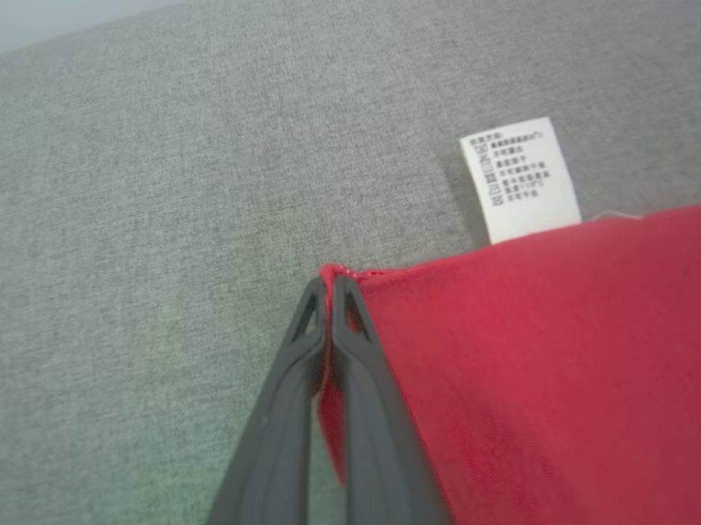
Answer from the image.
<question>Estimate depth: the spot at [4, 357]. Use cm. Answer in JSON.</question>
<answer>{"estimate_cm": 10.0}</answer>
<question>Tell me the distance between the camera and the care label located at [521, 179]. Use cm. Answer in JSON.</question>
<answer>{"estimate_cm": 11.2}</answer>
<question>How much distance lies between the spot at [444, 188] and the care label located at [521, 179], point to point? Use cm. Answer in JSON.</question>
<answer>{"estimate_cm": 2.3}</answer>
<question>Which of the spot at [294, 379] and the spot at [669, 237] is the camera farther from? Answer in JSON.</question>
<answer>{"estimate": "spot at [669, 237]"}</answer>
<question>Looking at this photo, what's the depth of the spot at [444, 188]? Use cm. Answer in JSON.</question>
<answer>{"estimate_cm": 11.3}</answer>
<question>does the spot at [59, 490] sit further than 20 centimeters away from the lens
Answer in JSON.</question>
<answer>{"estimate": false}</answer>
<question>Could you estimate how far the spot at [15, 383] is from the camera? Use cm. Answer in JSON.</question>
<answer>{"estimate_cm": 9.7}</answer>
